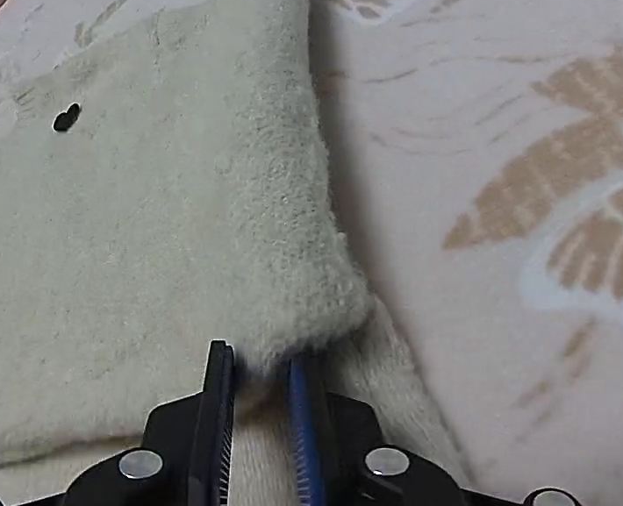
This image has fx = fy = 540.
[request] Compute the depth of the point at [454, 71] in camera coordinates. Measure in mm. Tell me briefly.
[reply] Roughly 170 mm.
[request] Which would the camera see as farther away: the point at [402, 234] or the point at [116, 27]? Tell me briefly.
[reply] It would be the point at [116, 27].
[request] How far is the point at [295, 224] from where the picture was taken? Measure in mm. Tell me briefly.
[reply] 141 mm, roughly.
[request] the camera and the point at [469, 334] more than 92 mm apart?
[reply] yep
